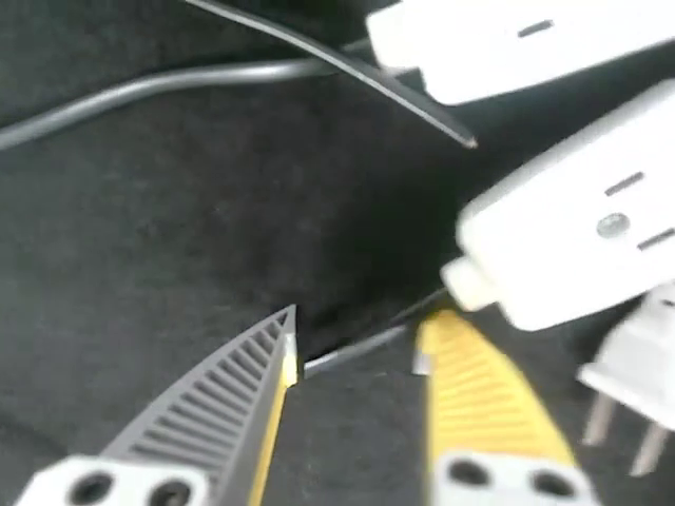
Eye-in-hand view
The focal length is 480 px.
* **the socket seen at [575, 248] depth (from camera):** 9.1 centimeters
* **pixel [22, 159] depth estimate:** 12.5 centimeters
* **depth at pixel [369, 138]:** 11.1 centimeters
